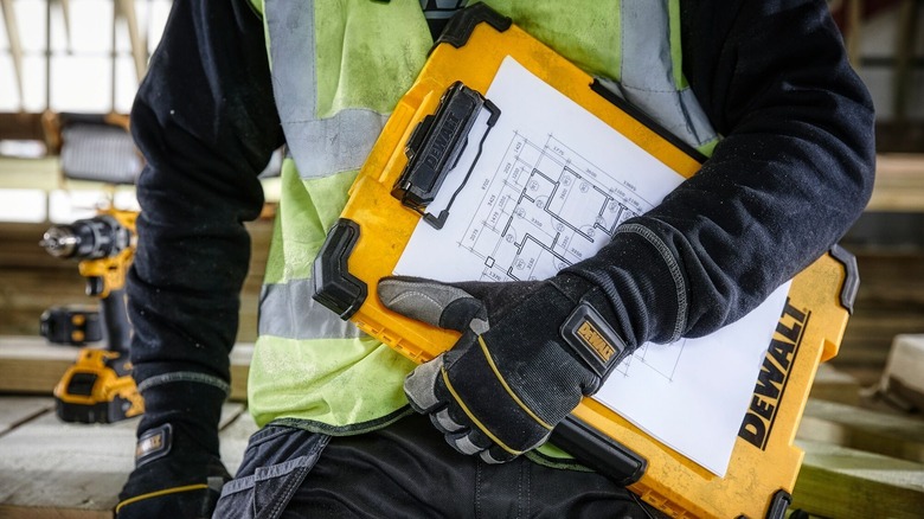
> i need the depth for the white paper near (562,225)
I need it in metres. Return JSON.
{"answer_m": 0.962}
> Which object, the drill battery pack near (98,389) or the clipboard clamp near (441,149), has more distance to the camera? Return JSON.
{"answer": "drill battery pack"}
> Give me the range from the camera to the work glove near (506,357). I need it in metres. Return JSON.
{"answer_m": 0.852}
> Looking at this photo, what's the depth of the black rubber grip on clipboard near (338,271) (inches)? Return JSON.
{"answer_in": 35.3}
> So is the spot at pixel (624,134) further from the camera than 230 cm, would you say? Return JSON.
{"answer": false}
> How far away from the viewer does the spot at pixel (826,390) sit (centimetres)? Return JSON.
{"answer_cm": 158.1}
